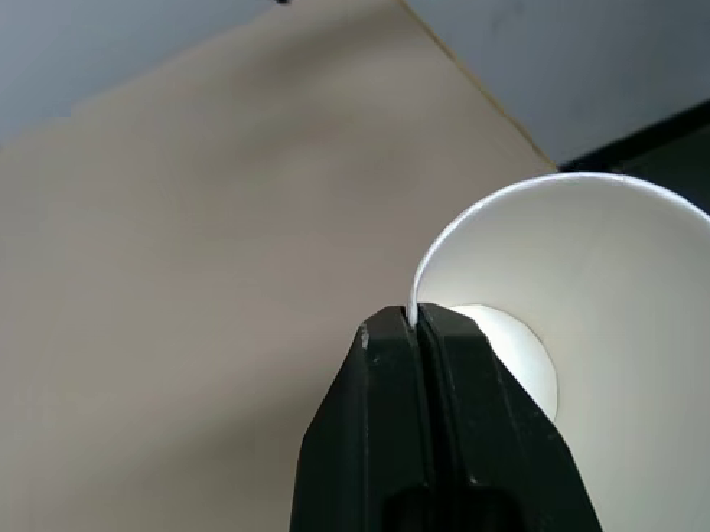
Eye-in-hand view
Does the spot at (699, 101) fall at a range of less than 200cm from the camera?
Yes
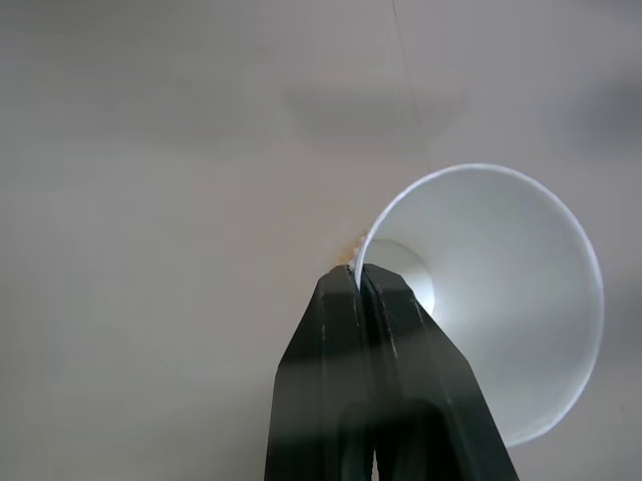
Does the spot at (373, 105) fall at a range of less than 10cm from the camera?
No
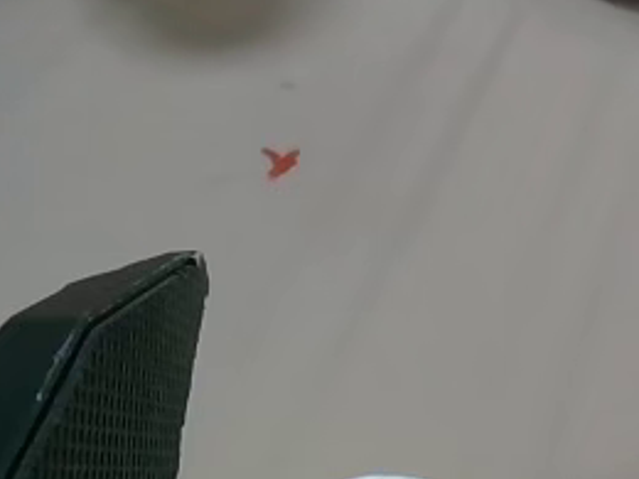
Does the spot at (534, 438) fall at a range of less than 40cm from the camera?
Yes
